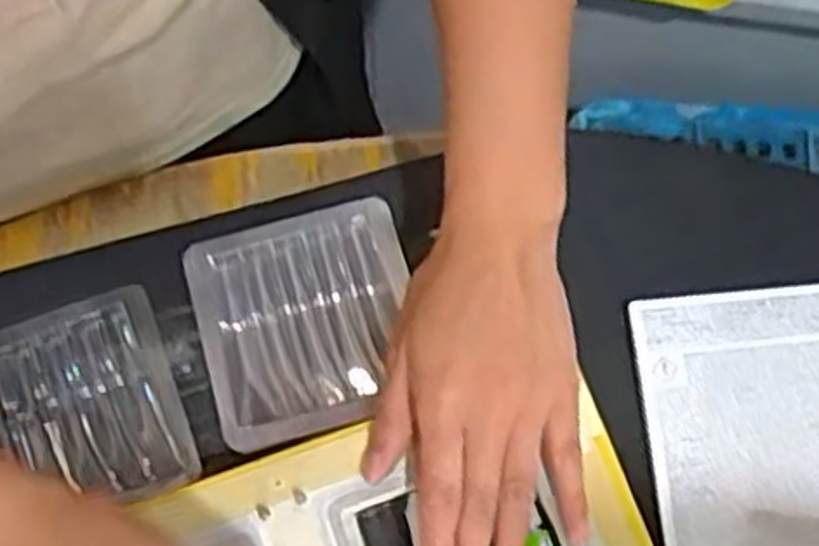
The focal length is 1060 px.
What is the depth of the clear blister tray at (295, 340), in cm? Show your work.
Endpoints: (197, 330), (410, 273)
True size ≈ 10.6 cm
Size in pixels = sqrt((410 - 197)^2 + (330 - 273)^2) = 220 px
Distance = focal length * true size / size in pixels = 1060 * 10.6 / 220 = 51.1 cm
